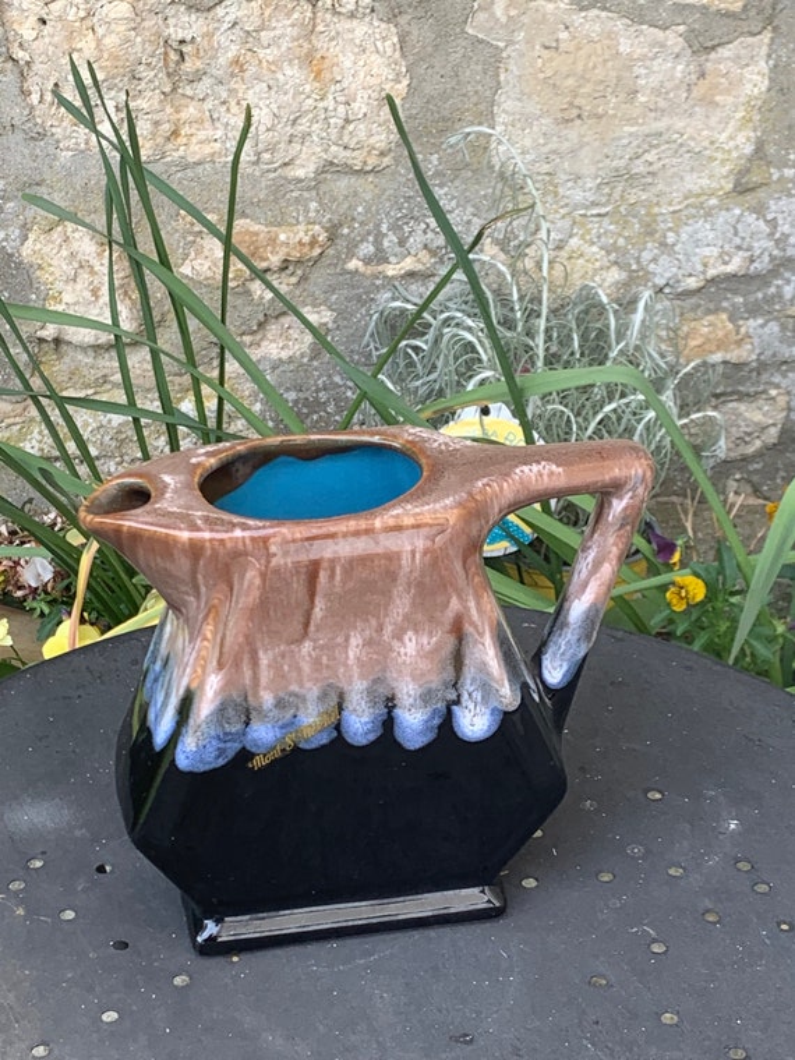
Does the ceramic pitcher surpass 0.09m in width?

Yes

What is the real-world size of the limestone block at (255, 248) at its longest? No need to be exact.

0.10m

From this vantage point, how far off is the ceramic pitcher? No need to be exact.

0.60m

